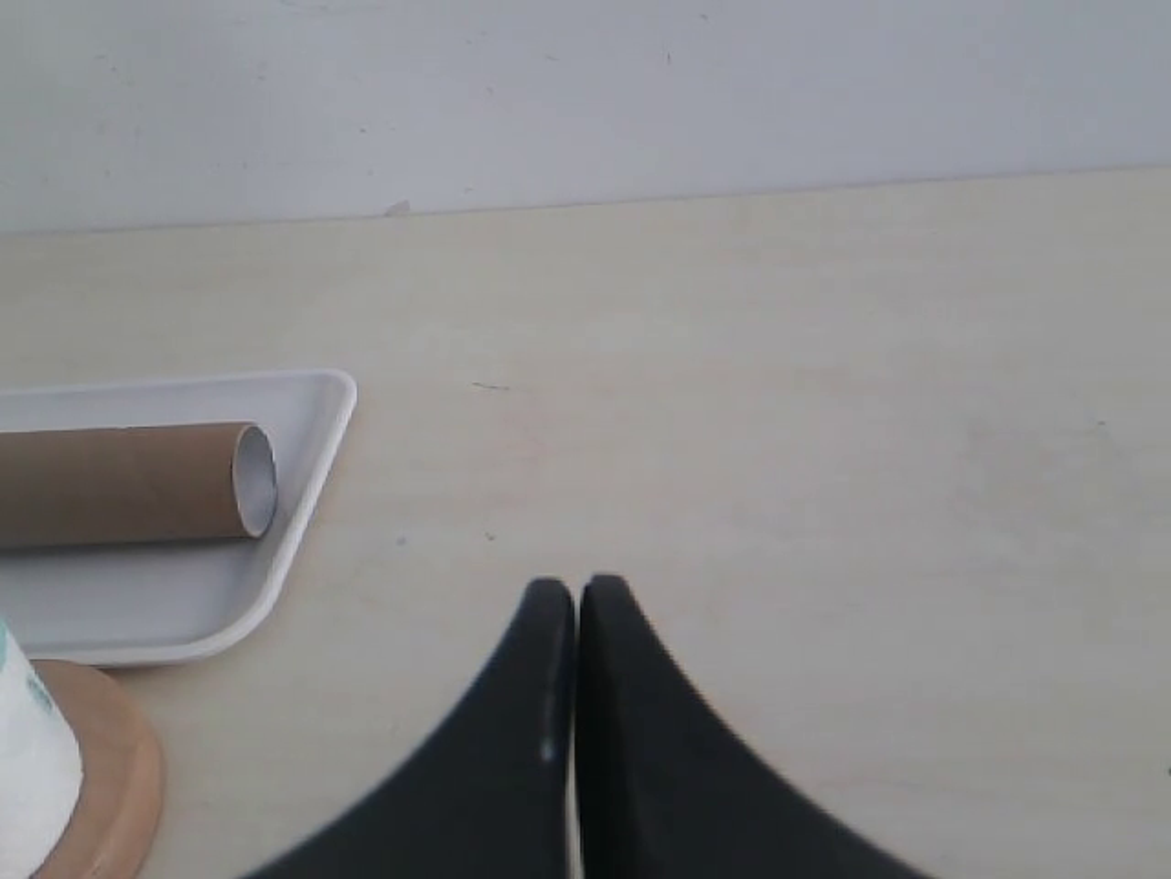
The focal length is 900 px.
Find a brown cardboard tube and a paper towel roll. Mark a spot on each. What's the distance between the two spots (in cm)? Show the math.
Brown cardboard tube: at (180, 480), depth ≈ 37.3 cm
Paper towel roll: at (39, 746), depth ≈ 27.1 cm
Gap across the image ≈ 7.0 cm
Depth gap = 37.3 - 27.1 = 10.2 cm
Distance = √(gap across the image² + depth gap²) = √(7.0² + 10.2²) = 12.4 cm
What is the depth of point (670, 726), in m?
0.081
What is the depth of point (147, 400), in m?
0.504
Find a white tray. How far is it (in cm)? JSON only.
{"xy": [139, 605], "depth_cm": 37.8}
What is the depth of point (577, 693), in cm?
9.7
